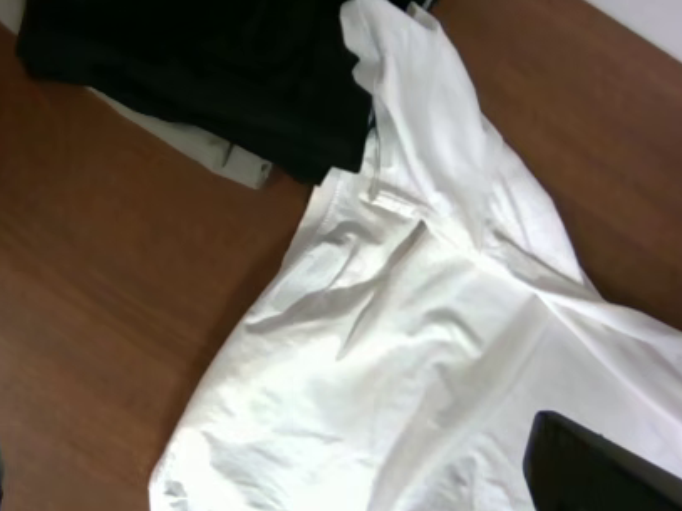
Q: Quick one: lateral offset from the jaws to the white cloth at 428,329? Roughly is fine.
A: It comes to 0.12 meters right.
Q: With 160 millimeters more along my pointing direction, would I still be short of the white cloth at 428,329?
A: yes
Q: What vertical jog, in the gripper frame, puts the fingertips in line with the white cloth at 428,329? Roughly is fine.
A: Move 0.16 meters down.
